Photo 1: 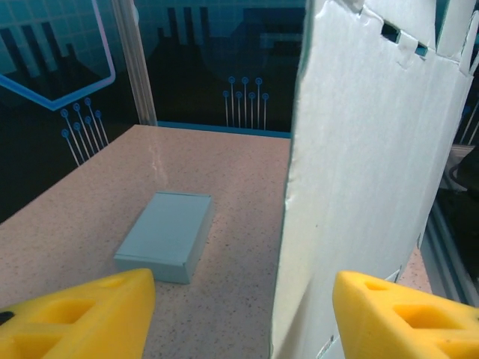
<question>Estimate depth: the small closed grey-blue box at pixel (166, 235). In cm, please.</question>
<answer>Around 42.7 cm</answer>
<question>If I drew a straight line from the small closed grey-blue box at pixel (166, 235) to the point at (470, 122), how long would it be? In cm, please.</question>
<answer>Around 71.3 cm</answer>
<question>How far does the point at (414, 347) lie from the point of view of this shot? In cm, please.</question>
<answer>Around 5.3 cm</answer>
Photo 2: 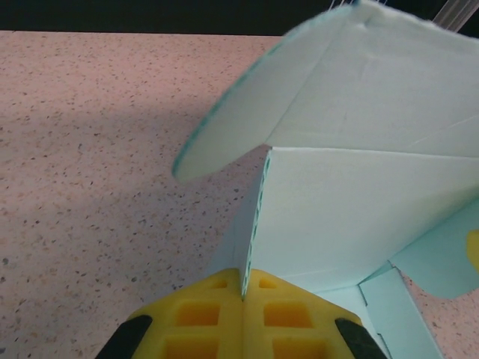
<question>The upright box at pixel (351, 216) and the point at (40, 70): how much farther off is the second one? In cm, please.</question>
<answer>Around 15.6 cm</answer>
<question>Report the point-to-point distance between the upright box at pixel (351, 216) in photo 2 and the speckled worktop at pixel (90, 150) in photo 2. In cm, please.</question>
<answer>Around 21.6 cm</answer>
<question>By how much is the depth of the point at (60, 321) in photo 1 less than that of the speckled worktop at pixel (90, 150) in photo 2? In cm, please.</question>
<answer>17.7 cm</answer>
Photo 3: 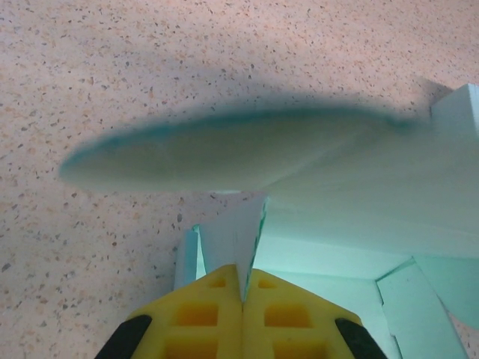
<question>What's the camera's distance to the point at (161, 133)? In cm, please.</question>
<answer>Around 20.3 cm</answer>
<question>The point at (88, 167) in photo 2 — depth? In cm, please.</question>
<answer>Around 23.7 cm</answer>
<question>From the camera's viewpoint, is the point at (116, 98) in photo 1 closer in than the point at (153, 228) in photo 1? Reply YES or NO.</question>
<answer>NO</answer>
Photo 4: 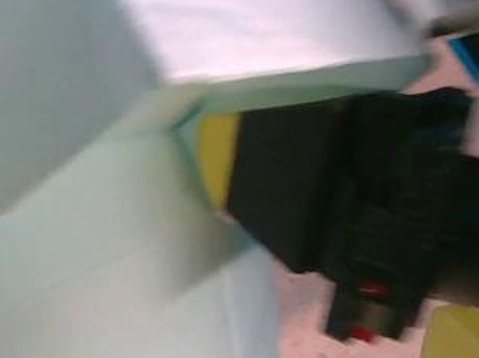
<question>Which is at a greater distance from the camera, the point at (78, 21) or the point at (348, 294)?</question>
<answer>The point at (348, 294)</answer>
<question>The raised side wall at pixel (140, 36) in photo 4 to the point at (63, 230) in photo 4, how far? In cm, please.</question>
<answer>Around 11.9 cm</answer>
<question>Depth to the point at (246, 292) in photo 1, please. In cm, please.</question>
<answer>Around 39.1 cm</answer>
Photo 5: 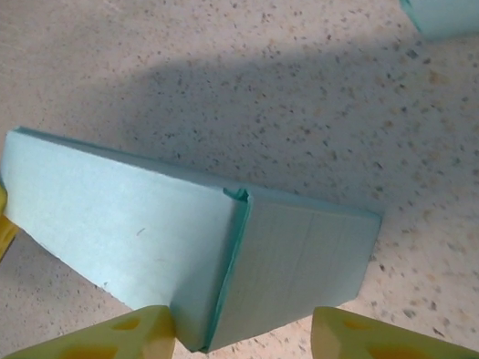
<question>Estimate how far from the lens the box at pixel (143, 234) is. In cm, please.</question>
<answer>Around 10.0 cm</answer>
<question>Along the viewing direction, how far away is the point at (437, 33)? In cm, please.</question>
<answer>Around 15.1 cm</answer>
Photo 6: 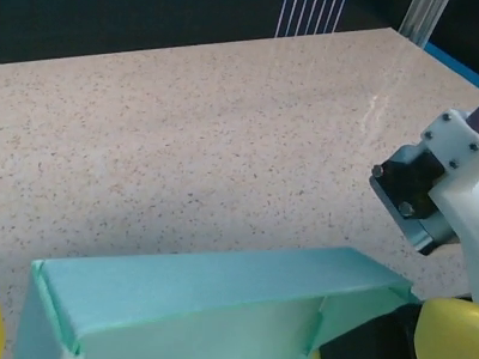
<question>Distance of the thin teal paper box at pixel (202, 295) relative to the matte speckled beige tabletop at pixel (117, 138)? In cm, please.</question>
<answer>Around 31.3 cm</answer>
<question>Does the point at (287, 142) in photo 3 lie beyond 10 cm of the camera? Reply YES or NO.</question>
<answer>YES</answer>
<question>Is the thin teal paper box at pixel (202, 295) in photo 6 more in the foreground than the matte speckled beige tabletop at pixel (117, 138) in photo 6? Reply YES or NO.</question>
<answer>YES</answer>
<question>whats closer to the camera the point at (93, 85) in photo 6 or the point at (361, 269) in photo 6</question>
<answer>The point at (361, 269) in photo 6</answer>
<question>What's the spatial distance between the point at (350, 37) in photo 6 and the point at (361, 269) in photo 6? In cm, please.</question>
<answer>Around 58.9 cm</answer>
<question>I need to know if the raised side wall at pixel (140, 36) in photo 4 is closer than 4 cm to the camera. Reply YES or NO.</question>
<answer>NO</answer>
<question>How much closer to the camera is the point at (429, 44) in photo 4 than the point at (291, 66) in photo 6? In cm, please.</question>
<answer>44.3 cm</answer>
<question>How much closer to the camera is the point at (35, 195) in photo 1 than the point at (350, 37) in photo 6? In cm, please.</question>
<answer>16.1 cm</answer>
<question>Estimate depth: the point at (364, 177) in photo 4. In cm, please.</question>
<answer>Around 19.2 cm</answer>
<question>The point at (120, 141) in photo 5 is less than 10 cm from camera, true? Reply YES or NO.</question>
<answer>NO</answer>
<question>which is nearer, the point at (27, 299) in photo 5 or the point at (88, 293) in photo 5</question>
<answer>The point at (88, 293) in photo 5</answer>
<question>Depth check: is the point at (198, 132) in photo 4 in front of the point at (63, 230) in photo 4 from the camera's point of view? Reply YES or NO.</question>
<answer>NO</answer>
